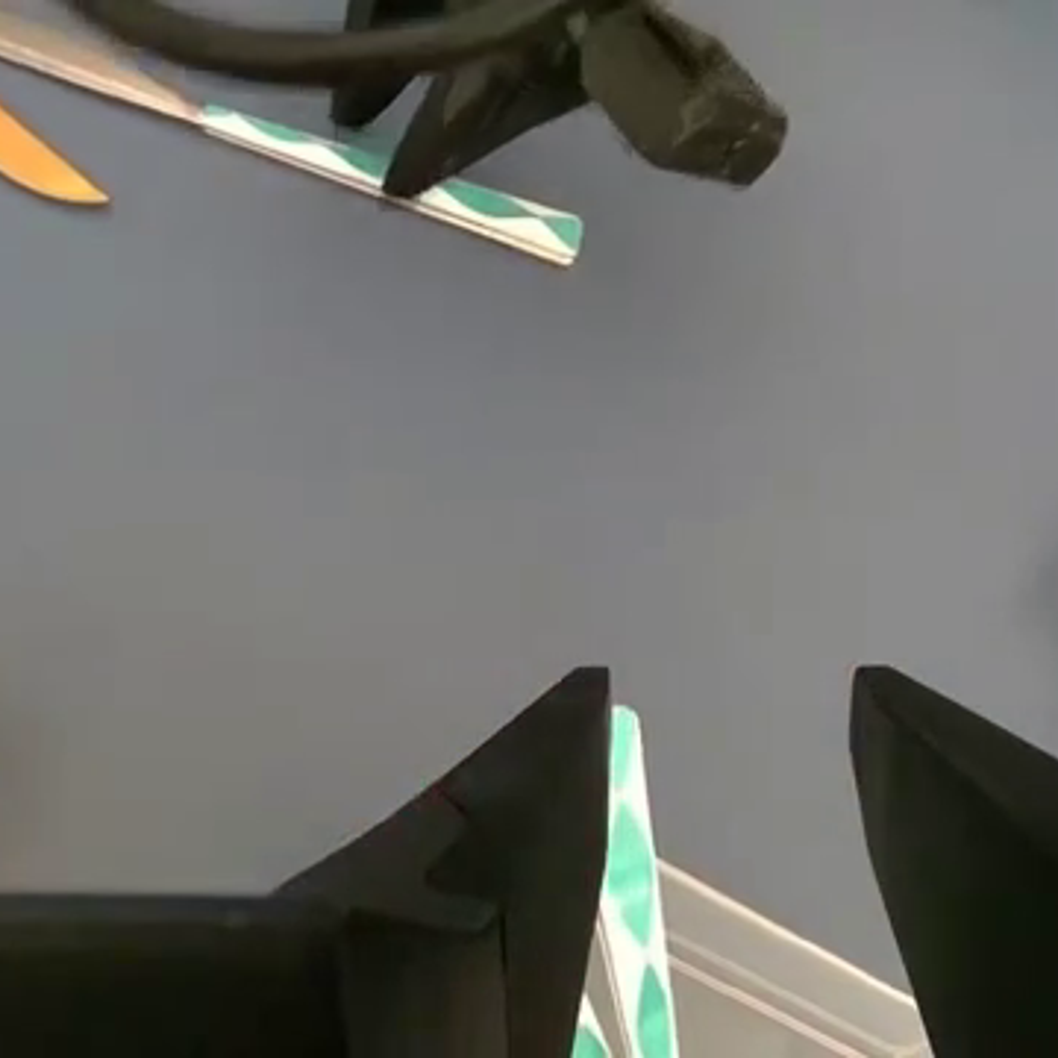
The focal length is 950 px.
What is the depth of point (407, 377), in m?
0.288
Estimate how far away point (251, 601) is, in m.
0.251
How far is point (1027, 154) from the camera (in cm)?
43.7
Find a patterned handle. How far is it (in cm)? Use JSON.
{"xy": [504, 218], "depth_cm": 31.7}
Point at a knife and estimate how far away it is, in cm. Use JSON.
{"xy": [74, 57], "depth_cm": 27.5}
